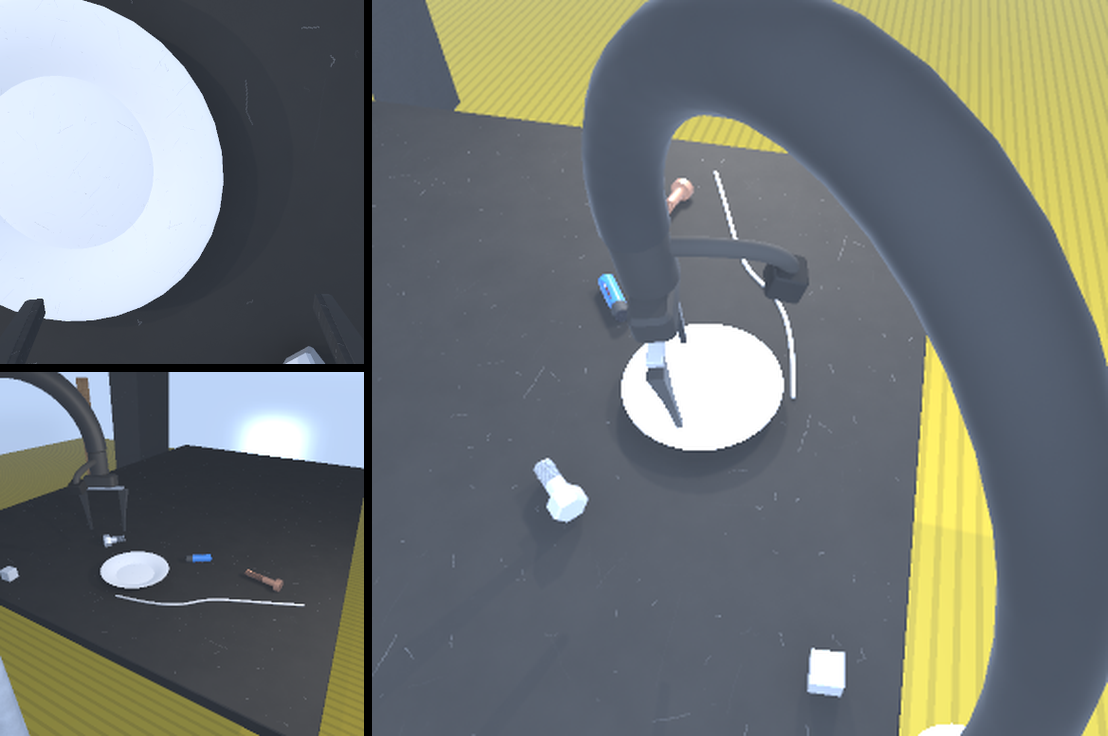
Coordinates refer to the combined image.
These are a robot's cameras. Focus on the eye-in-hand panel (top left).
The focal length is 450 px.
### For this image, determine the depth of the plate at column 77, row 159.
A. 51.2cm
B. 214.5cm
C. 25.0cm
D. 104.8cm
C

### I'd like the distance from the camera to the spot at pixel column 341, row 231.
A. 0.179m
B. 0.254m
B

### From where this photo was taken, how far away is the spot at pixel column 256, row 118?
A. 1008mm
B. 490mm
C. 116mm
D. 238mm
D

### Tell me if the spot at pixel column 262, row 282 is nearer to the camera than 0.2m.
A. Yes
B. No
B

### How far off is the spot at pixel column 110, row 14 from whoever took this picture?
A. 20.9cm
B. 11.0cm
A

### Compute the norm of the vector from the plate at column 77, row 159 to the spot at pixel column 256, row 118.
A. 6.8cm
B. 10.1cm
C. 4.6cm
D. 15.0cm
B

